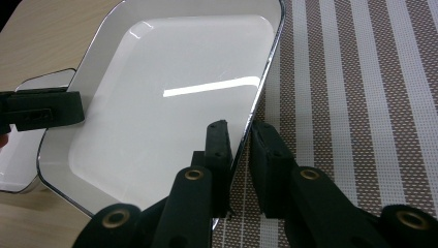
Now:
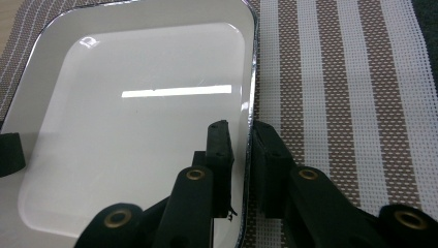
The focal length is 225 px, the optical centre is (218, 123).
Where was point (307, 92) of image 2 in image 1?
[396, 25]
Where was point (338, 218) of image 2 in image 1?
on the gripper
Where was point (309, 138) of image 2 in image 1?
[402, 53]
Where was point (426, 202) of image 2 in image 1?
out of view
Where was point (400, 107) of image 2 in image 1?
out of view
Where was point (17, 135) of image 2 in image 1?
moved
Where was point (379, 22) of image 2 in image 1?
out of view
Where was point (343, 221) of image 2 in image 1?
on the gripper
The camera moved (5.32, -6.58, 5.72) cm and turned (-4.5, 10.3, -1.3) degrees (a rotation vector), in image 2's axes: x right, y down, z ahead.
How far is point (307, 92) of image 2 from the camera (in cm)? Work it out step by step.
Same point in image 1: (396, 25)
Lens distortion: small
Corrected for the turn = (396, 25) rotated by (4.5, -10.3, 1.3) degrees = (345, 19)
Parallax in y = 19 - 92 = -73 px
Pixels from centre = 19 - 123 = -104 px
Depth = (focal length * move down - pixels from centre * move ahead) / parallax = (225 * (-6.58) - (-104) * 5.72) / (-73) = (-1480.5 - (-594.88)) / (-73) = -885.62 / (-73) = 12.1 cm
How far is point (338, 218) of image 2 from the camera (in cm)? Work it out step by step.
Same point in image 1: it moves with the camera, so can't triangulate
Depth: about 5.3 cm
